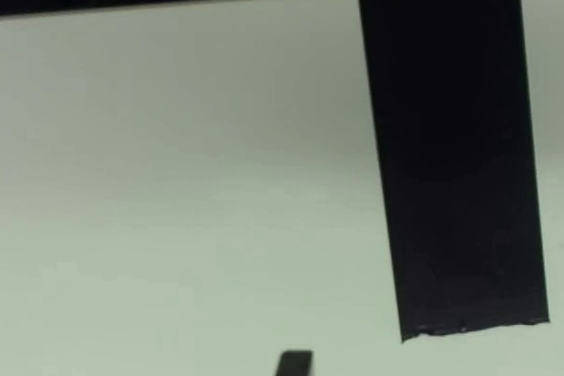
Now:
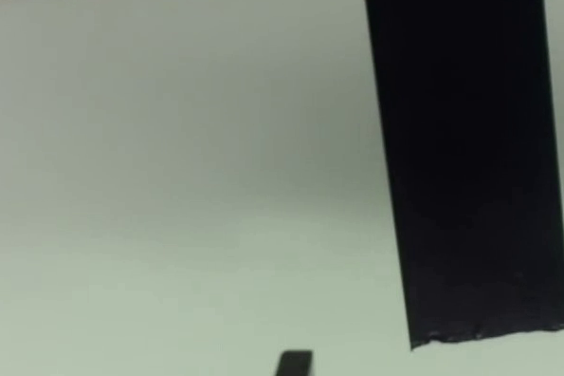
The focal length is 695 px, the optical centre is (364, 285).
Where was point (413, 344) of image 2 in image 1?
[404, 337]
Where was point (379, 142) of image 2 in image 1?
[372, 150]
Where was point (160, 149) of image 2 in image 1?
[170, 155]
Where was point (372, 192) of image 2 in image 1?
[366, 195]
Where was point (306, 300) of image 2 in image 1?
[304, 295]
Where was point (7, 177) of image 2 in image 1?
[26, 179]
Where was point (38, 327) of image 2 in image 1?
[53, 319]
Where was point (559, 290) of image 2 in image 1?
[538, 285]
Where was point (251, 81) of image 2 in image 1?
[255, 93]
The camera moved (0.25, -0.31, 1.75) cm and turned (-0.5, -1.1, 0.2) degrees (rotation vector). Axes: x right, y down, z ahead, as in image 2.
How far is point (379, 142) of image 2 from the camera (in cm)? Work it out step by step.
Match in image 1: (372, 150)
Lens distortion: small
With the camera's turn undone = (372, 150) rotated by (0.5, 1.1, -0.2) degrees = (385, 144)
Disparity in x = 385 - 379 = 6 px, too small to triangulate
Depth by eye: about 20.1 cm
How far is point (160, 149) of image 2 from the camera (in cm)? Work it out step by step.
Match in image 1: (170, 155)
Lens distortion: small
With the camera's turn undone = (170, 155) rotated by (0.5, 1.1, -0.2) degrees = (184, 150)
Disparity in x = 184 - 160 = 24 px
Pixels from centre = 184 - 364 = -180 px
Depth = (focal length * move right - pixels from centre * move ahead) / disparity = (695 * 0.25 - (-180) * 1.75) / 24 = (173.75 - (-315)) / 24 = 488.75 / 24 = 20.4 cm
